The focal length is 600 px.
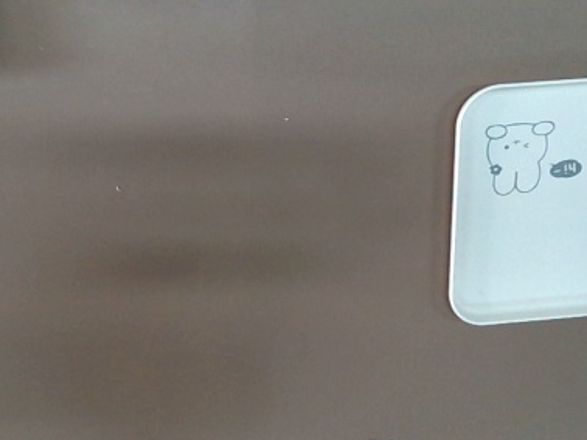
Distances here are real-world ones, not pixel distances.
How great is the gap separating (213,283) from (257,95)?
0.169 meters

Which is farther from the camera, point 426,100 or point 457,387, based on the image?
point 457,387

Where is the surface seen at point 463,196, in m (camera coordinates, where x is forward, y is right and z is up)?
(0.544, 0.147, 0.020)

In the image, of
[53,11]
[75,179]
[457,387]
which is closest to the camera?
[53,11]

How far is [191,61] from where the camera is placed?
0.479 m

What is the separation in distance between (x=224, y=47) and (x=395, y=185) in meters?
0.187

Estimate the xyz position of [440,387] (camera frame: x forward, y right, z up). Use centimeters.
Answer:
(59.8, 14.1, -16.3)

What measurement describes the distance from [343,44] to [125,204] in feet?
0.735

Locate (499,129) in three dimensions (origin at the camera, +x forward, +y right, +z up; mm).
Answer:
(532, 173, 77)

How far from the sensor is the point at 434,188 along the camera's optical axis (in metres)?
0.541

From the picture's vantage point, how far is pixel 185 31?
47.1cm

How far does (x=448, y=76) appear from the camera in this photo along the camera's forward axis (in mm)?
514

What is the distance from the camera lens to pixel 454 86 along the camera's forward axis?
51.7cm

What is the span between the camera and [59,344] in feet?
1.736

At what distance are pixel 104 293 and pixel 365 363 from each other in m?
0.253

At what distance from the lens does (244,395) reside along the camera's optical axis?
571 mm

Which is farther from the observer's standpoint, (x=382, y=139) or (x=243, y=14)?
(x=382, y=139)

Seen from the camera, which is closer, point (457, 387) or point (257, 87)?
point (257, 87)

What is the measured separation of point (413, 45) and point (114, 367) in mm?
385

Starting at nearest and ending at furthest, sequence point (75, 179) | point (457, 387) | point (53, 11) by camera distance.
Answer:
point (53, 11), point (75, 179), point (457, 387)

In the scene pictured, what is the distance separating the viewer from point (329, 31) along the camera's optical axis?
48.9 centimetres

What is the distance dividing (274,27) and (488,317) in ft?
1.078

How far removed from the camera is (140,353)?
1.782 ft
